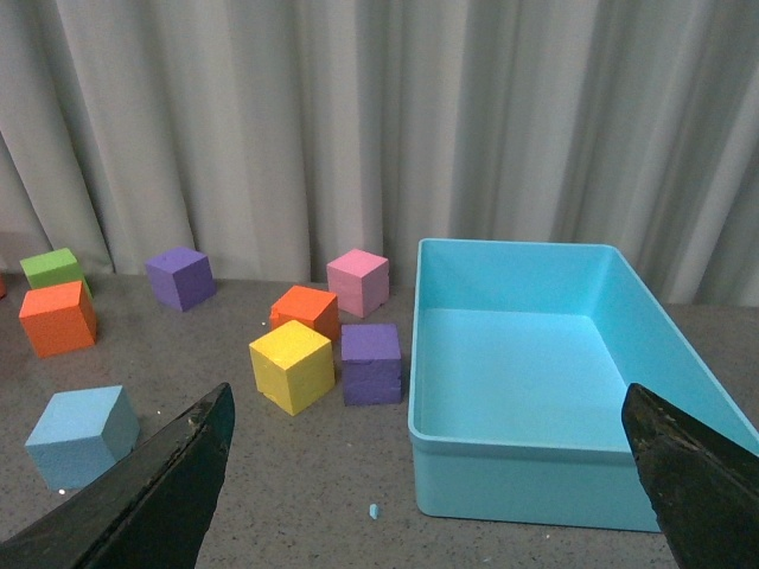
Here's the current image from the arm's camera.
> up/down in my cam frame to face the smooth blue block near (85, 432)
Shift down.
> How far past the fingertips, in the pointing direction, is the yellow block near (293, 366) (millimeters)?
Roughly 273mm ahead of the tips.
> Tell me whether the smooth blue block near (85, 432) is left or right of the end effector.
Left, judging by the image.
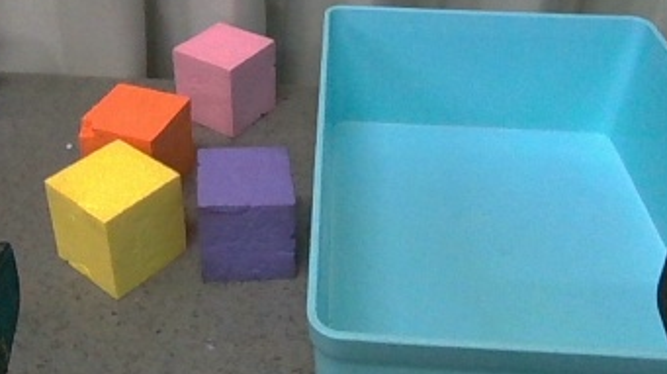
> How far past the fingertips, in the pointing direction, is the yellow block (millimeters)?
Roughly 283mm ahead of the tips.
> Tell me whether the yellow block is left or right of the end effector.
Left, judging by the image.
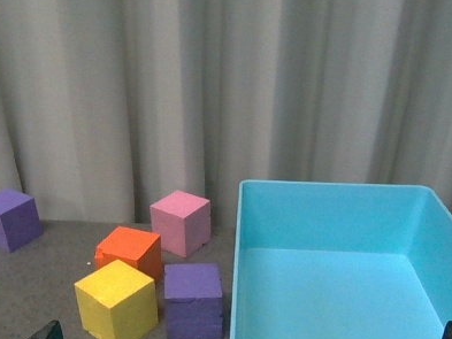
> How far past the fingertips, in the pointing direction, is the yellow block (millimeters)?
Roughly 281mm ahead of the tips.
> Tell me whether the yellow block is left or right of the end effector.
Left, judging by the image.
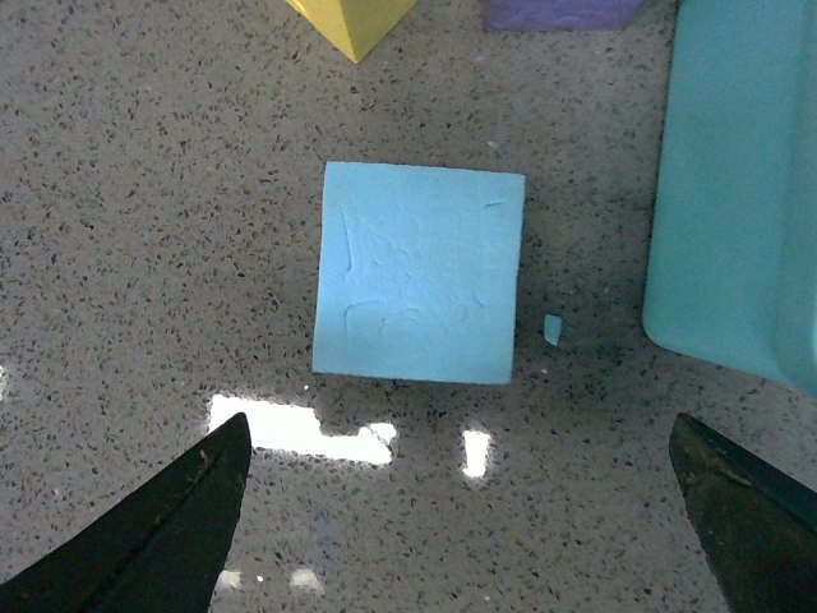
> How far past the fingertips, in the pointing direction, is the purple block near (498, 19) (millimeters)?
Roughly 146mm ahead of the tips.
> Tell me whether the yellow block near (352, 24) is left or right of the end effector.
Left, judging by the image.
